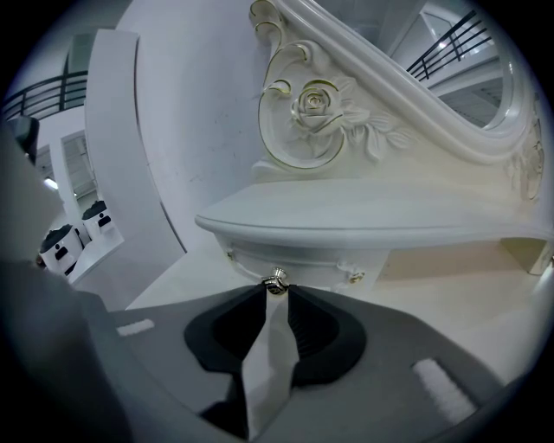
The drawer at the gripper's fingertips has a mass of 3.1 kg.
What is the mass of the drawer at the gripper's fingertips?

3.1 kg

How far back from the lens is the small drawer located at (303, 263)? (in m) Tell me briefly.

Estimated at 0.107m.

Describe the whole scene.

A gripper with dark fingers is at the knob of a drawer on an ornate piece of furniture with a mirror and a carved rose. A curved wall stands behind it, and a dark railing and some black and white machines can be seen off to the left.

Which is more close to camera, the point at (345, 226) or the point at (210, 168)? Tell me briefly.

The point at (345, 226), it seems.

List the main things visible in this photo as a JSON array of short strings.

["vanity table", "mirror", "carved rose decoration", "drawer knob", "gripper", "railing", "black and white machines"]

What's the distance to the point at (292, 183) from the camera position? (in m) Answer in a sentence.

The camera is 0.176m from the point at (292, 183).

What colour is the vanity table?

The vanity table is white.

